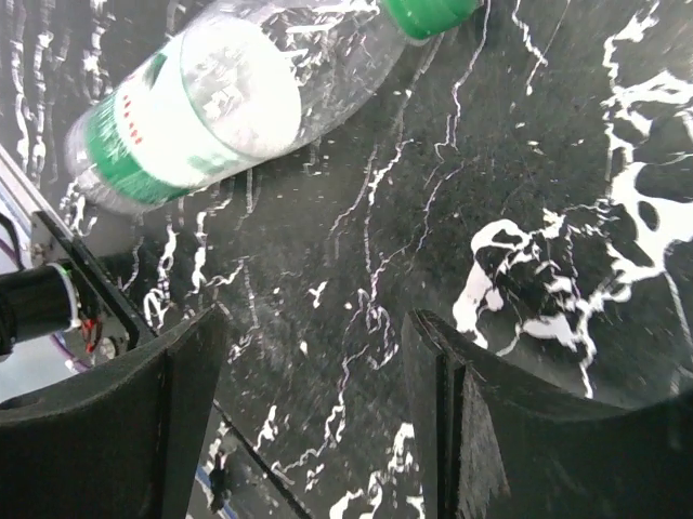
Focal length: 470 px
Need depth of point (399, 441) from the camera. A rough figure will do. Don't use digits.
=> Two hundred twenty-six millimetres.
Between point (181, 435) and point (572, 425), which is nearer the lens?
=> Point (572, 425).
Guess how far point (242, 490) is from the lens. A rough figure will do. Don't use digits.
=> Three hundred twenty-eight millimetres.
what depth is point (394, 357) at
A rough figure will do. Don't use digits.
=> Two hundred nineteen millimetres.
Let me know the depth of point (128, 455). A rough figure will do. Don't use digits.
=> Eighty-two millimetres.
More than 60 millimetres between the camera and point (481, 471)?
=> Yes.
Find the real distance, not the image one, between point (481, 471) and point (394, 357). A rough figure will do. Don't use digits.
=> One hundred forty-three millimetres.
